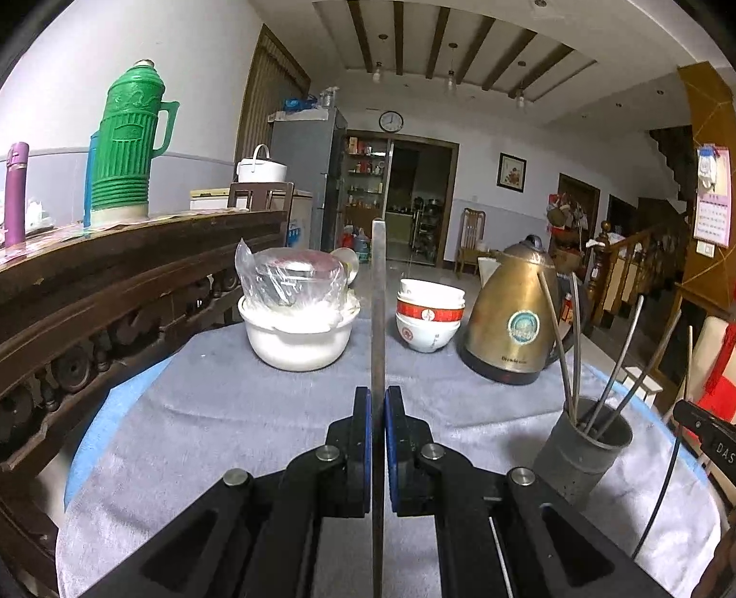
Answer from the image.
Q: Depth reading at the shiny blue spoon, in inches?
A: I can't answer that: there isn't a shiny blue spoon in the photo.
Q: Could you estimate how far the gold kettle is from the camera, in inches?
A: 15.8 in
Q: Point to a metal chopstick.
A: [378, 302]
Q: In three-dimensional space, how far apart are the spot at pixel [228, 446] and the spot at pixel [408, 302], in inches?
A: 13.2 in
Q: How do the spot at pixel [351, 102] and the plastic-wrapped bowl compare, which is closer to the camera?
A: the plastic-wrapped bowl
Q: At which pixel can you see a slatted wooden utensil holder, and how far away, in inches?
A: I can't spot any slatted wooden utensil holder.
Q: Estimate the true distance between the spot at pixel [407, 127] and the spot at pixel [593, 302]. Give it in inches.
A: 139.4 in
